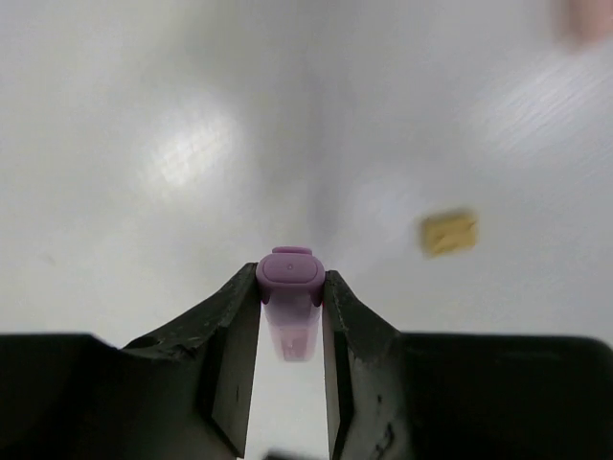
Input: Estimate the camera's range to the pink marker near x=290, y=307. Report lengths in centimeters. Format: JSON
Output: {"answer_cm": 14}
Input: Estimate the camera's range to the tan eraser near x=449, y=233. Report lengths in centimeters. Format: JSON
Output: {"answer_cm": 25}
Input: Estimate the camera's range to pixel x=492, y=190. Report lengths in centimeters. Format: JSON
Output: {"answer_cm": 25}
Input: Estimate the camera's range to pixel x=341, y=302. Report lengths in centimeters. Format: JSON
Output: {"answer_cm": 10}
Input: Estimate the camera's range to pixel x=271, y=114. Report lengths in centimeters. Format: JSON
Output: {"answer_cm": 22}
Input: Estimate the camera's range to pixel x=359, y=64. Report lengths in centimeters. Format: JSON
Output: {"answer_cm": 21}
